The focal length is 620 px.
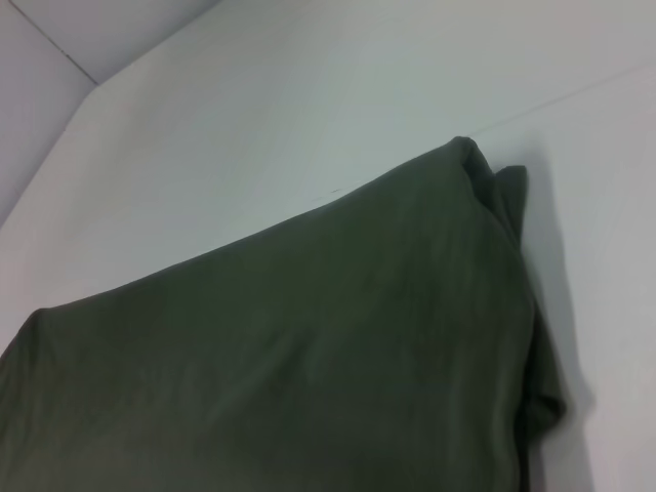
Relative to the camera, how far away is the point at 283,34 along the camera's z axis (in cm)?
74.3

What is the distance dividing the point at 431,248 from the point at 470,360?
2.75 inches

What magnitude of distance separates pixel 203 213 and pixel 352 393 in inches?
12.15

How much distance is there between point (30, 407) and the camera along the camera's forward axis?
542 mm

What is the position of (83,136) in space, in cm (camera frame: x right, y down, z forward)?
(-41.0, -18.3, 102.3)

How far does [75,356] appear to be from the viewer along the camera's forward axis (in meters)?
0.537

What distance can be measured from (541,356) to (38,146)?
1043 mm

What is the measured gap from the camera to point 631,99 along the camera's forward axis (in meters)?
0.339

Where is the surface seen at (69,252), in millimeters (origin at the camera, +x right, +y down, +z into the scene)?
(-310, 5, 733)

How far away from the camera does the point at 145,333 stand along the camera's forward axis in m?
0.492

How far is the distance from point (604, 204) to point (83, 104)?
1.075m

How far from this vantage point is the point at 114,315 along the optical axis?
54.8cm

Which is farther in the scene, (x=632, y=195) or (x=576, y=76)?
(x=576, y=76)

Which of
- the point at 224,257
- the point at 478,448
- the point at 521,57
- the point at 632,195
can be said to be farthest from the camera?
the point at 224,257

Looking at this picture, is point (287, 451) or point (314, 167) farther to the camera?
point (314, 167)

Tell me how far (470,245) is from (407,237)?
45mm

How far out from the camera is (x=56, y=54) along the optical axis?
1139 millimetres

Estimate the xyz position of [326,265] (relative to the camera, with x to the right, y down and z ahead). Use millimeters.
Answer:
(-5, 11, 388)

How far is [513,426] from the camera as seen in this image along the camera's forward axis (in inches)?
10.18

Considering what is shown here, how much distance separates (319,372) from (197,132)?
1.480ft

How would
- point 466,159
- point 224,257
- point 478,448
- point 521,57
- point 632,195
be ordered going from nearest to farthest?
point 478,448 < point 632,195 < point 466,159 < point 521,57 < point 224,257

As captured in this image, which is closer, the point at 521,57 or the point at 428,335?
the point at 428,335

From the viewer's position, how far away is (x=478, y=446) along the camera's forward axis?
258 mm
